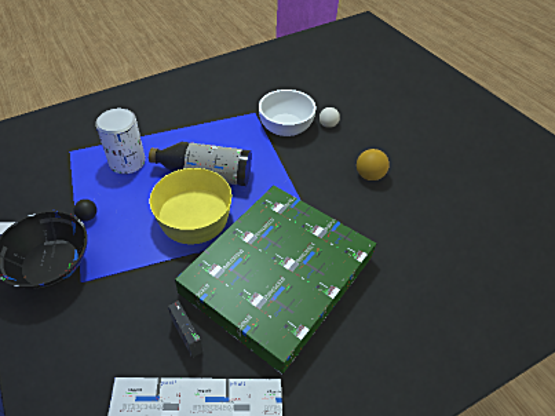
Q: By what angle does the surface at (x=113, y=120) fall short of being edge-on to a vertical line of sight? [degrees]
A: ~90°
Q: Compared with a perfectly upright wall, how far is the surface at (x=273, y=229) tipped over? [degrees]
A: ~90°
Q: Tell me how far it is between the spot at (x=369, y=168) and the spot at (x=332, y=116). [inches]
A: ~6.6 inches
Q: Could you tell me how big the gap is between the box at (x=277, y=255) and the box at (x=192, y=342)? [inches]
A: ~0.9 inches
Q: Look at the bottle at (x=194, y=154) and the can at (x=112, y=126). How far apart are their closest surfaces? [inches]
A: ~0.8 inches
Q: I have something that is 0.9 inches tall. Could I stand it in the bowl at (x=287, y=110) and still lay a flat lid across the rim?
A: yep
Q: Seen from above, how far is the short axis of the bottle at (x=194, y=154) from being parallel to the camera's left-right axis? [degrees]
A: ~84°
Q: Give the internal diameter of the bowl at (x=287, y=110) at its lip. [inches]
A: ~4.3 inches
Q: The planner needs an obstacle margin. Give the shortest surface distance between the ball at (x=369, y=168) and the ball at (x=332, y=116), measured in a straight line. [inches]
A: ~4.5 inches
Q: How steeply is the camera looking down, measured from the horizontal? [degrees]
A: ~50°
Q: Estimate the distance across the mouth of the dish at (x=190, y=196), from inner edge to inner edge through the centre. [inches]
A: ~5.5 inches
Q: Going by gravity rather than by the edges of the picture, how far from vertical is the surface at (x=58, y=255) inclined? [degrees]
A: ~90°
